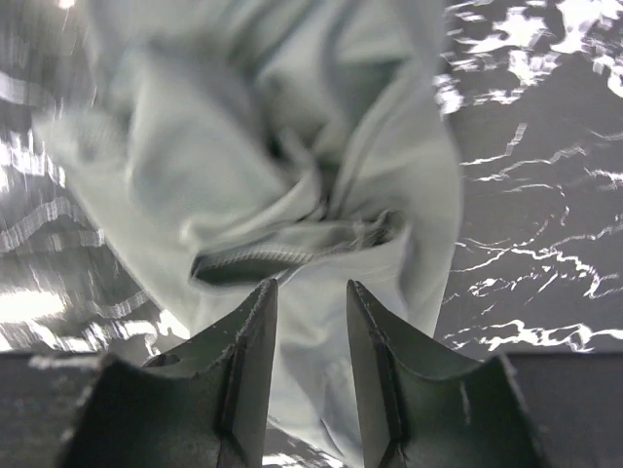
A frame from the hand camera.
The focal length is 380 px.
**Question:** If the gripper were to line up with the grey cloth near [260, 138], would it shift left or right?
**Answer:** Left

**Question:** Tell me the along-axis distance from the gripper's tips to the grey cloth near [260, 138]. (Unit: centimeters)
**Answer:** 8.0 centimeters

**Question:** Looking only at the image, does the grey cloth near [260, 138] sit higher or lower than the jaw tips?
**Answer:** Higher

